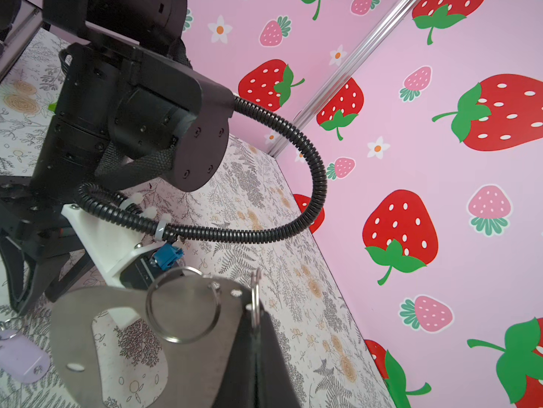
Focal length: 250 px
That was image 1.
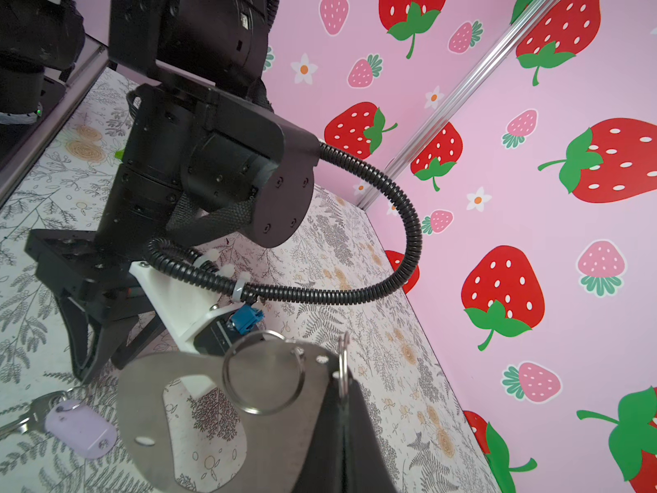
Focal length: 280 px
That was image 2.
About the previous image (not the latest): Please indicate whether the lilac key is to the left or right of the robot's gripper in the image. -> left
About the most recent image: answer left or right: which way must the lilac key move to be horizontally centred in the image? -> right
